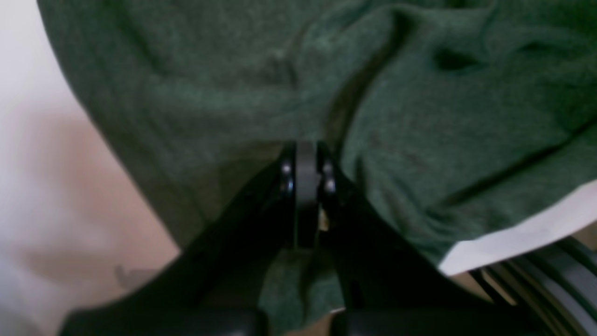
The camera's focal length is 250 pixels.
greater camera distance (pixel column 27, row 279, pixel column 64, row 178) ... pixel column 27, row 279
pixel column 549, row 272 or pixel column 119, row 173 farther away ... pixel column 549, row 272
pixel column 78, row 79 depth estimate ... 4.3 in
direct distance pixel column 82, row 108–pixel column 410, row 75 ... 5.9 in
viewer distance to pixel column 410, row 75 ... 4.7 in
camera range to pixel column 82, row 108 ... 4.4 in
